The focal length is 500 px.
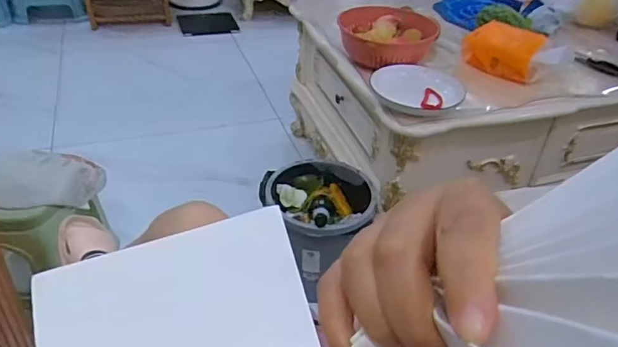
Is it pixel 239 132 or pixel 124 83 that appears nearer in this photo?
pixel 239 132

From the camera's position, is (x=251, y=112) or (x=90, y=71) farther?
(x=90, y=71)

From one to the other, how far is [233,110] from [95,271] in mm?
1790

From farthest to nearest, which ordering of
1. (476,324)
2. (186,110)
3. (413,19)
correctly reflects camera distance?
(186,110) > (413,19) > (476,324)

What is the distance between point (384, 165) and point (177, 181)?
3.137 ft

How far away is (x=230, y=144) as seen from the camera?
2076 millimetres

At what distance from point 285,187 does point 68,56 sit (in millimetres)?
1776

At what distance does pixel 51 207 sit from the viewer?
3.737ft

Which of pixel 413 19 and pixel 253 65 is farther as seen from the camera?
pixel 253 65

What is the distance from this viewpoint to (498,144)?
1179 mm

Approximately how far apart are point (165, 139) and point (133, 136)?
0.453 ft

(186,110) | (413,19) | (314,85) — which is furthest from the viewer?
(186,110)

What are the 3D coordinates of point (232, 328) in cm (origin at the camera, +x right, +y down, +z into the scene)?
(-7.7, 15.7, 51.0)

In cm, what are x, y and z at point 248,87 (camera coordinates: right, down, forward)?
(-28.7, -41.0, 239.3)

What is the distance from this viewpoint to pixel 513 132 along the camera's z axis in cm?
114.0

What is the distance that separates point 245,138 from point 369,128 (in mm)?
877

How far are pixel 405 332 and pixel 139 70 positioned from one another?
2.62 m

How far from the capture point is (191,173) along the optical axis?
196.3 cm

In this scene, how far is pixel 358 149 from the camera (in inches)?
53.97

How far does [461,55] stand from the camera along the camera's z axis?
1.38 metres

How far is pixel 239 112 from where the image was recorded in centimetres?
221.9

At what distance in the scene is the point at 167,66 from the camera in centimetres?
261.0

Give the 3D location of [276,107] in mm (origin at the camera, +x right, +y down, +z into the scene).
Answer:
(-142, -290, 2189)
